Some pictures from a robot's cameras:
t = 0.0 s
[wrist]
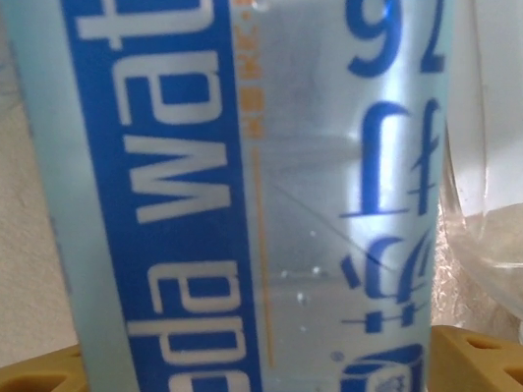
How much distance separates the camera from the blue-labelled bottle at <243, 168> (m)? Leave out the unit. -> 0.05
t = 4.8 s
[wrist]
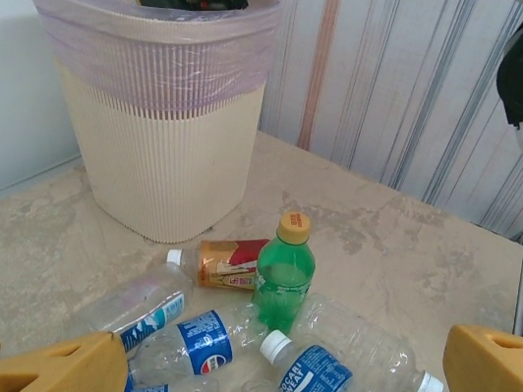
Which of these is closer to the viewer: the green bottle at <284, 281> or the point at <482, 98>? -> green bottle at <284, 281>
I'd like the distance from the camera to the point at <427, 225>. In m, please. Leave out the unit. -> 0.64
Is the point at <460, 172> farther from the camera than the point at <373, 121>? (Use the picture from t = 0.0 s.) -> Yes.
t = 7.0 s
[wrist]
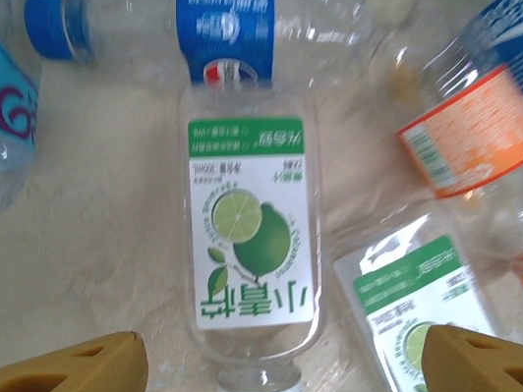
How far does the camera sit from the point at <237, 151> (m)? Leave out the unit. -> 0.17
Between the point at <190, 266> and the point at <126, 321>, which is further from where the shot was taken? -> point at <126, 321>
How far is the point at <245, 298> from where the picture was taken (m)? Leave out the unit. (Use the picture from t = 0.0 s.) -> 0.05
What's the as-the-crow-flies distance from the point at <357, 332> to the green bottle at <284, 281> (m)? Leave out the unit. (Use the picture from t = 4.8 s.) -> 0.10
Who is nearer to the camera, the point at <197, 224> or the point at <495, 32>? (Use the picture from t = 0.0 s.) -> point at <197, 224>
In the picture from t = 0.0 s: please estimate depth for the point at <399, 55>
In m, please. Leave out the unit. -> 0.05
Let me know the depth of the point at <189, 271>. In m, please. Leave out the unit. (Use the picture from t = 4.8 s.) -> 0.46
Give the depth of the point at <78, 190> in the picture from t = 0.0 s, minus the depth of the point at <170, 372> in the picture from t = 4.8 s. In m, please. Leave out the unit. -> -0.31
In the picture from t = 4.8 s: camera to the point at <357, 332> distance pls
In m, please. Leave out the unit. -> 0.39
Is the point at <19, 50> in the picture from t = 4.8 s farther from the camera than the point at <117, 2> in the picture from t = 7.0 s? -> Yes.
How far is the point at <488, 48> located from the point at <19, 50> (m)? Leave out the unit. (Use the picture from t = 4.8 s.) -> 0.74
